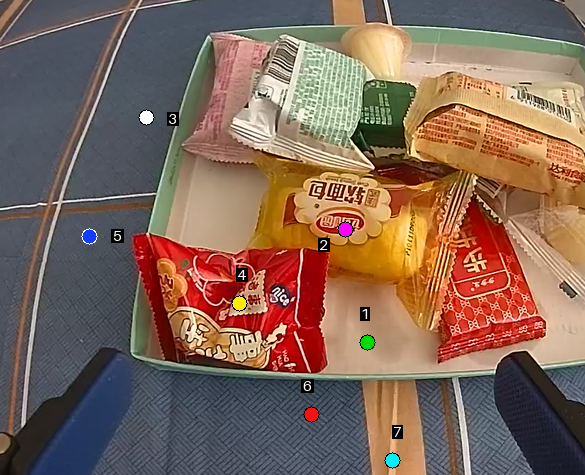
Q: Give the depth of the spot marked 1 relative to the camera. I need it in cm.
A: 20.5 centimeters, roughly.
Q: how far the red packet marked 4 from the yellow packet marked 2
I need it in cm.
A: 5.4 centimeters
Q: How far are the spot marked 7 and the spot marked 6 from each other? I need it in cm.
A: It's about 4.3 centimeters.
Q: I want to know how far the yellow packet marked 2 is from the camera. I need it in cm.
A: Roughly 18.2 centimeters.
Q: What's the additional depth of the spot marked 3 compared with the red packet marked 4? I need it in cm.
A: Approximately 12.4 centimeters.
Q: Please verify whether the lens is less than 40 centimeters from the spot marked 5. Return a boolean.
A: True
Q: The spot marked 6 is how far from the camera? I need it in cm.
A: It's 19.1 centimeters away.
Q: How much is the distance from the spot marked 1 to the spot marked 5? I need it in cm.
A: Just about 17.6 centimeters.
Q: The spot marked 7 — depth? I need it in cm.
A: 17.7 centimeters or so.
